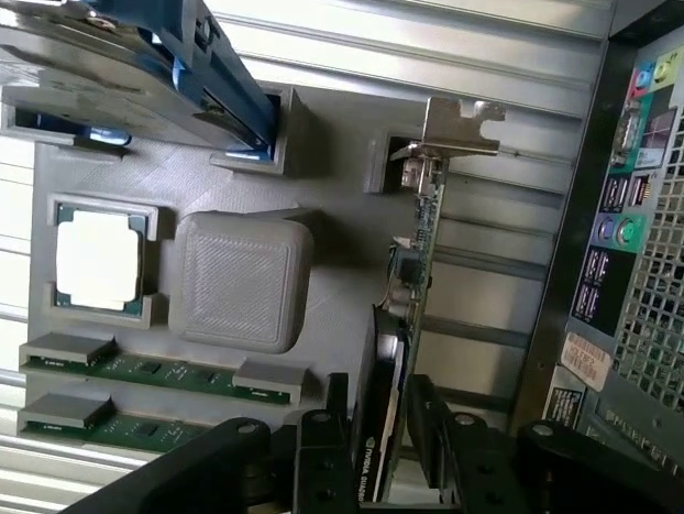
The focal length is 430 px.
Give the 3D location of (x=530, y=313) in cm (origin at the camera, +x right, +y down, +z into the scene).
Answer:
(10.4, 3.1, 23.8)

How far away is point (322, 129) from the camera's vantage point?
22.5 cm

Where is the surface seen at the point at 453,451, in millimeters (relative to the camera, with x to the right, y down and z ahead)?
(24, 41, 90)

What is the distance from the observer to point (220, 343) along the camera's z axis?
0.311ft

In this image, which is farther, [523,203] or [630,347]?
[523,203]

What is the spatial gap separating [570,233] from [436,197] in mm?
106

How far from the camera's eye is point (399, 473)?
24.9 cm

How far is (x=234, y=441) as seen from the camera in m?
0.094

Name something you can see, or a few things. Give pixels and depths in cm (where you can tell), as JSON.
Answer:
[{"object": "silver hard drive", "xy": [103, 62], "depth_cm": 9.4}, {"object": "gpu", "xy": [405, 315]}, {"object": "ribbed grey holder", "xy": [334, 183], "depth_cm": 22.8}]

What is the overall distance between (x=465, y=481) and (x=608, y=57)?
214mm

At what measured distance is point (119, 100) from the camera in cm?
13.7

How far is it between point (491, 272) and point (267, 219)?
0.174 meters

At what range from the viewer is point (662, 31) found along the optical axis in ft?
0.611

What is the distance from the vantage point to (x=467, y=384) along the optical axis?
9.58 inches

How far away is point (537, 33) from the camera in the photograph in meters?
0.221

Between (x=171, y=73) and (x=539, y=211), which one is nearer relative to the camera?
(x=171, y=73)

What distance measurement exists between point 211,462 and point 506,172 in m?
0.203

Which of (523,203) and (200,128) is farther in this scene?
(523,203)
